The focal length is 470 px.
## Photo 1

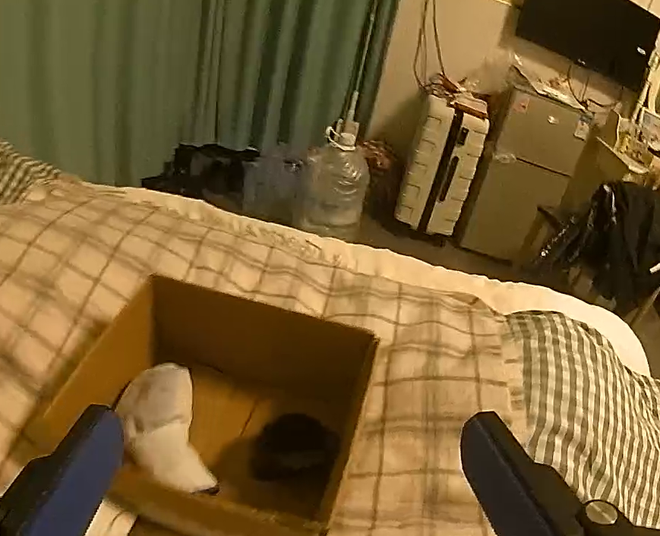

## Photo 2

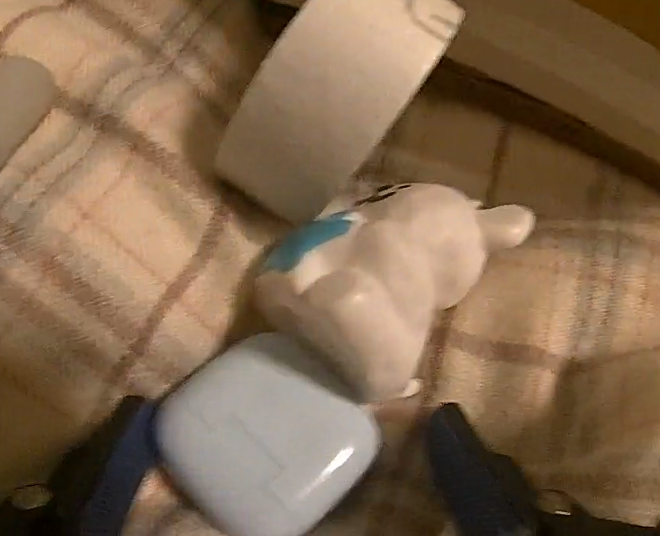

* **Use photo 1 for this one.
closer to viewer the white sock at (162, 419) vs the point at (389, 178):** white sock at (162, 419)
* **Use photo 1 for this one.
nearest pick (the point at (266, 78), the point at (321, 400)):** point at (321, 400)
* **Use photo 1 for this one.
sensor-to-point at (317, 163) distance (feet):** 6.1
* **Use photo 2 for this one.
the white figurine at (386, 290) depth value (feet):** 0.3
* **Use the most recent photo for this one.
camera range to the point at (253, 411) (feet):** 0.3
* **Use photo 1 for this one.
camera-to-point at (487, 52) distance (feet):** 6.4
